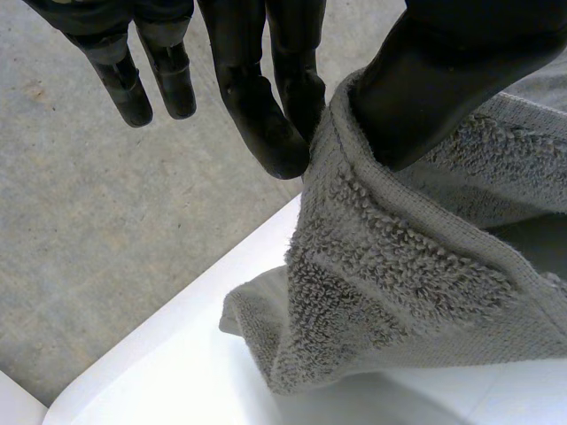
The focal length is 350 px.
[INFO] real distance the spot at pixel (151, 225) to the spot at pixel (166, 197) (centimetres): 6
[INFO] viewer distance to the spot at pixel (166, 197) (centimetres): 64
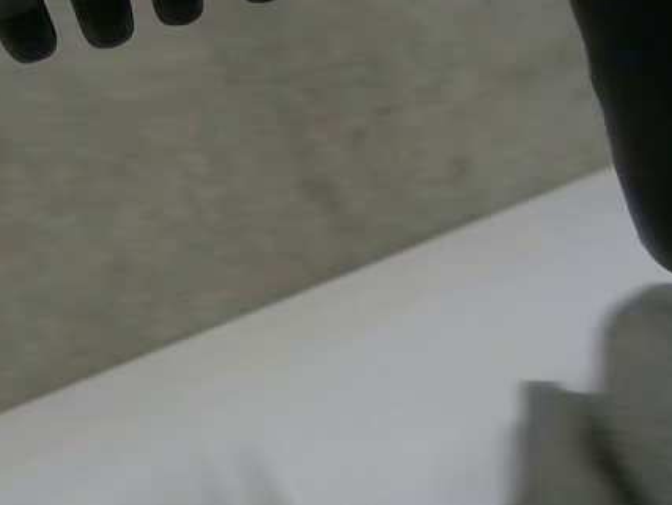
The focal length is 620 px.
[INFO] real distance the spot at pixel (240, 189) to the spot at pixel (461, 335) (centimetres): 31
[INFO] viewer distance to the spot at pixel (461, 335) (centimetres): 48
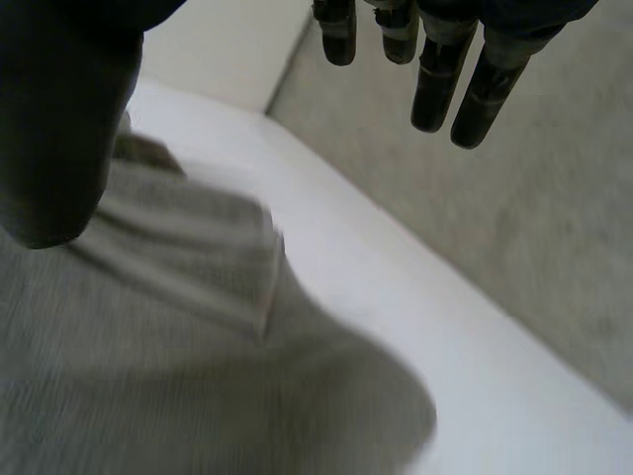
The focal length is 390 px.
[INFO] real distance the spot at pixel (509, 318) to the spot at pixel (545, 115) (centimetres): 30
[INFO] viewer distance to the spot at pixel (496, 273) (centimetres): 60
